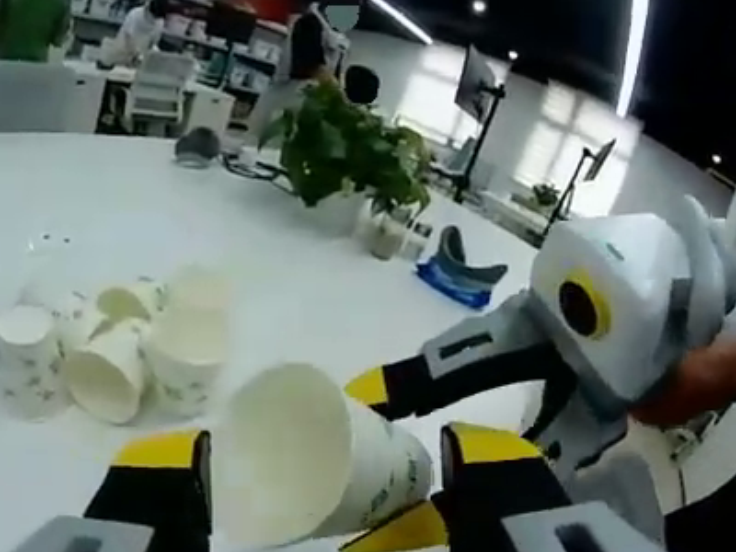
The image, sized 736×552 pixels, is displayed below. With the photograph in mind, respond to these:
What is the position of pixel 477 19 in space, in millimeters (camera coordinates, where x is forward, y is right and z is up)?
(4093, 1522, 3256)

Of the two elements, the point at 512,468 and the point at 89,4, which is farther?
the point at 89,4

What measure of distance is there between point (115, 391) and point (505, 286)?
1.00 metres

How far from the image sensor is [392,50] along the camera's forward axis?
5336 millimetres

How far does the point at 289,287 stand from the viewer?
0.60 m

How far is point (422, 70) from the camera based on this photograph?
5.22 meters

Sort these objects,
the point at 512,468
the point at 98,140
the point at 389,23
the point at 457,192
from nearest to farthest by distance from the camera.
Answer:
the point at 512,468 < the point at 98,140 < the point at 457,192 < the point at 389,23

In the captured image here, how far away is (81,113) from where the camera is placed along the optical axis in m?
1.85

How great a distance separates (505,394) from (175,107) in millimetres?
2851

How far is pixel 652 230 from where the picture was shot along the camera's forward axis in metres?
0.14

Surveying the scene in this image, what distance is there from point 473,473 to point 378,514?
0.06m

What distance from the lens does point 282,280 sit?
0.61 metres

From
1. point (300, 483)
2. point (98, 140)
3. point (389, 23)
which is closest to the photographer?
point (300, 483)

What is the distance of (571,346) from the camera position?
158mm

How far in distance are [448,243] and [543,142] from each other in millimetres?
4865

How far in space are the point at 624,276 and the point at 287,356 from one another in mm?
405

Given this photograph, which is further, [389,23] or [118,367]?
[389,23]

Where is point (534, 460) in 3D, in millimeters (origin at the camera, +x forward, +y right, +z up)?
(86, 44, -48)

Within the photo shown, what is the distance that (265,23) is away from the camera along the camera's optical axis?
4.36 m

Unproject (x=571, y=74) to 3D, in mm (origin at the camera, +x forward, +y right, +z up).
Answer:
(4339, 2921, 2696)

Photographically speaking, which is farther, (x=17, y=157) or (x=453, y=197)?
(x=453, y=197)

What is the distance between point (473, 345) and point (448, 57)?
592.3 cm

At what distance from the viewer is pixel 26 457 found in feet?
0.63
